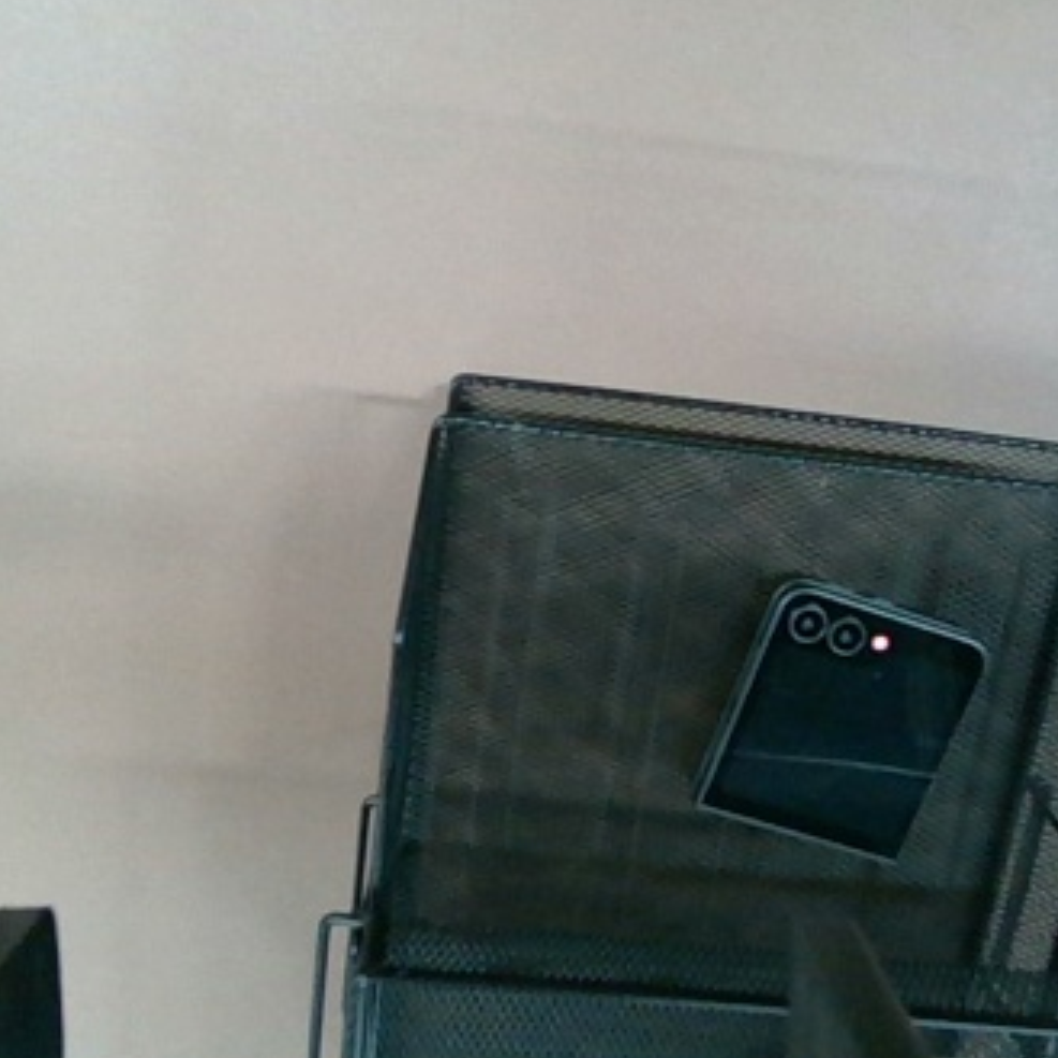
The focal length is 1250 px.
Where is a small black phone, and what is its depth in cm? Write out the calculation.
Position in the image: (834, 715)
Opposite edges: (740, 684), (941, 760)
Size in pixels = √((941 − 740)² + (760 − 684)²) = 215 px
Real size ≈ 7.4 cm
Depth = focal length × real size ÷ size in pixels = 1250 × 7.4 ÷ 215 = 43.0 cm
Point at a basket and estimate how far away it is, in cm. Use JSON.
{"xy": [548, 683], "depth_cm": 47.9}
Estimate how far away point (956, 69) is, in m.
0.420
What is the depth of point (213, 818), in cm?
49.7
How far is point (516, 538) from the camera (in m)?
0.462
